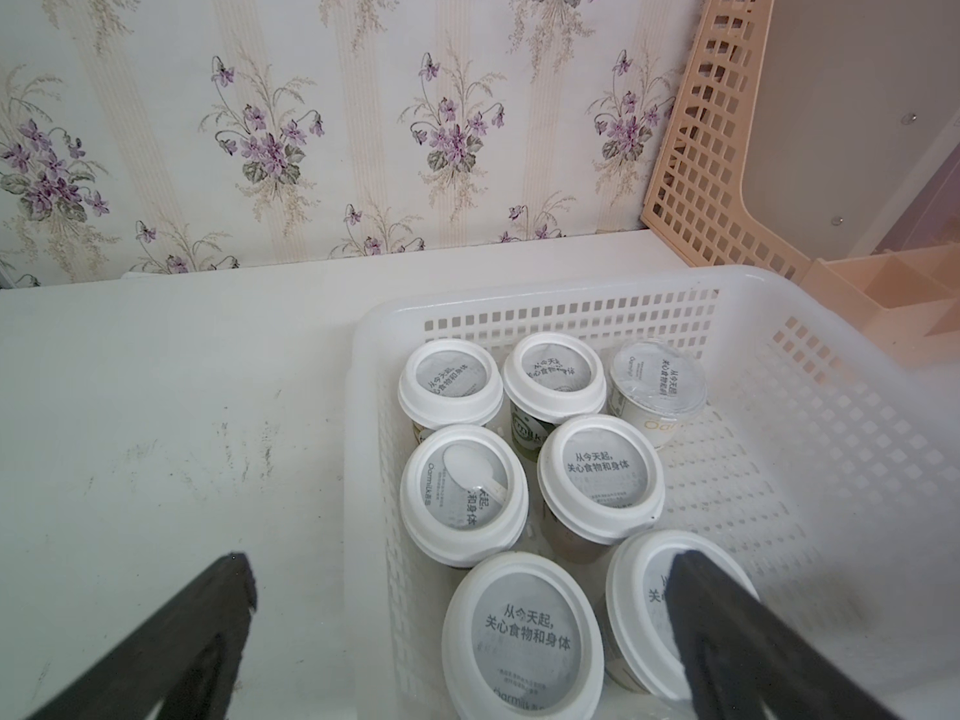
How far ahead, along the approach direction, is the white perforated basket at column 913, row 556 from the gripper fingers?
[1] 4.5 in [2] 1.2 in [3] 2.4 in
[1]
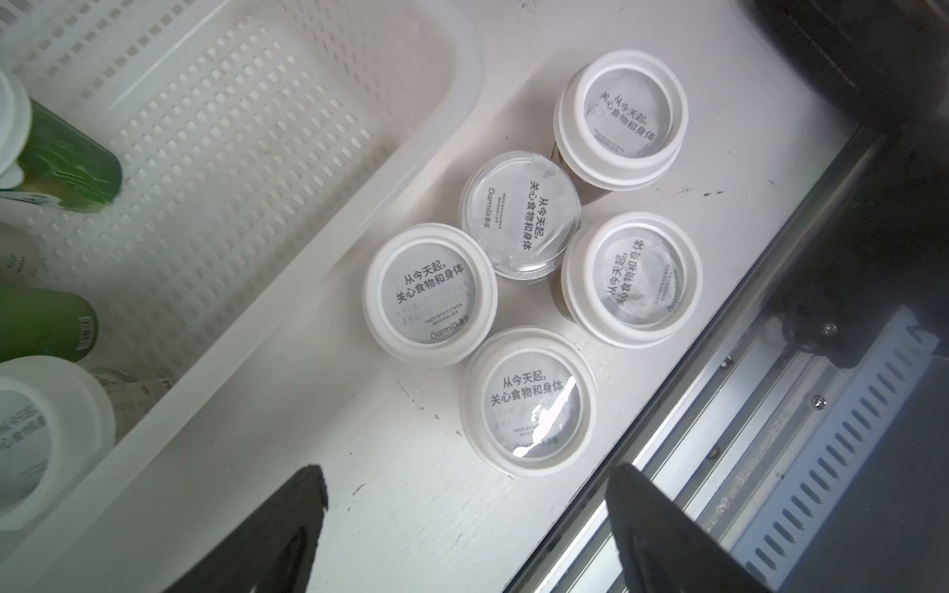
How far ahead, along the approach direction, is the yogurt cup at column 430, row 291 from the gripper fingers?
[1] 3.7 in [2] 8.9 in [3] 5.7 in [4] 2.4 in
[1]
